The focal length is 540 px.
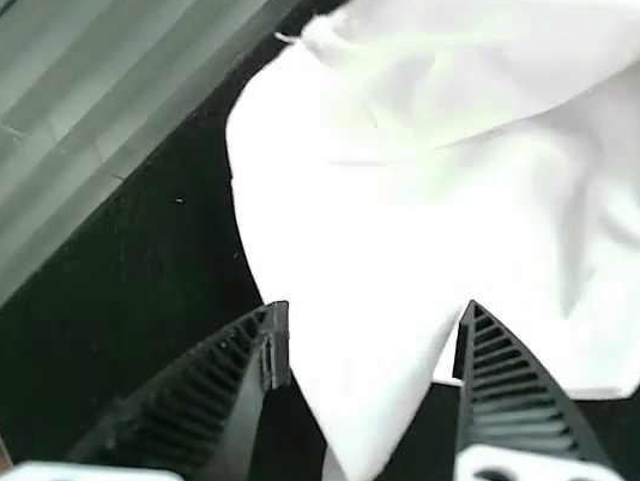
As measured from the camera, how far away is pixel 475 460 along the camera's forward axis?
0.256 feet

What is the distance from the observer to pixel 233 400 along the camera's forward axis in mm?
96

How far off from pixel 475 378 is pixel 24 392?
18.6 cm

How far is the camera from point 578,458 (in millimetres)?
80

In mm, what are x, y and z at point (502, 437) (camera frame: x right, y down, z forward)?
(28, 30, 84)

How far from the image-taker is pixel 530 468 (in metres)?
0.076

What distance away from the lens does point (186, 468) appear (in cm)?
8.3

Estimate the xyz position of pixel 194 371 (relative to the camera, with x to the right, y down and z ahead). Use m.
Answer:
(-0.023, 0.023, 0.100)

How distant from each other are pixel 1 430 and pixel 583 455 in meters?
0.214

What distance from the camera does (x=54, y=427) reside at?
0.675 feet

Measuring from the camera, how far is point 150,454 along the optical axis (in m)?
0.084

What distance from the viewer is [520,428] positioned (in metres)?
0.086

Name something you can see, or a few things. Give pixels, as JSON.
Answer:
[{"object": "crumpled white shirt", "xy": [435, 152]}]
